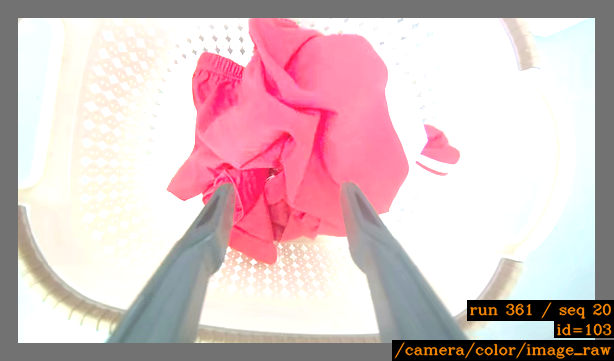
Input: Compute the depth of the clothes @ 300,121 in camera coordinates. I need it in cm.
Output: 14.9 cm
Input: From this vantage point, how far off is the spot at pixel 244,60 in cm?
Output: 27.2 cm
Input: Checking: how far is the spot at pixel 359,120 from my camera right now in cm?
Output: 16.9 cm
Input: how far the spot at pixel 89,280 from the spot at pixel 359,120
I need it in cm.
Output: 18.1 cm
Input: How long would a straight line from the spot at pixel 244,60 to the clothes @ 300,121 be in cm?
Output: 16.4 cm
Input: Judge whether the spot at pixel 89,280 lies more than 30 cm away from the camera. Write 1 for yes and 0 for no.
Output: 0
